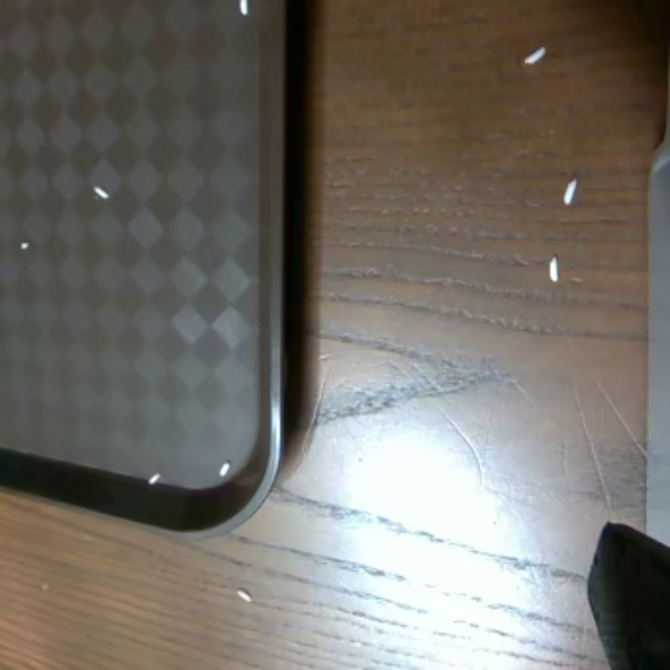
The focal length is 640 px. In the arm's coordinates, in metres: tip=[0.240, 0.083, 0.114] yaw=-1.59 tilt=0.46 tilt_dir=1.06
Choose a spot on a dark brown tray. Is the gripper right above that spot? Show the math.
Dark brown tray: at (53, 130)
Spot straight below the gripper: (427, 380)
Gap right in the image ~ -0.148 m
Gap up in the image ~ 0.084 m
Image right, in the arm's axes = (cos(yaw), sin(yaw)) = (cos(-1.59), sin(-1.59)) = (-0.019, -1.000)
Image up, in the arm's axes = (-sin(yaw), cos(yaw)) = (1.000, -0.019)
Move = gap right * image right + gap up * image up = -0.148 * (-0.019, -1.000) + 0.084 * (1.000, -0.019) = (0.087, 0.146) m
Target = tip + move = (0.240, 0.083) + (0.087, 0.146) = (0.327, 0.229) m
Length of the move = sqrt(0.087**2 + 0.146**2) = 0.170 m
Lined up (within 0.02 m)? 0.170 >= 0.02, so no
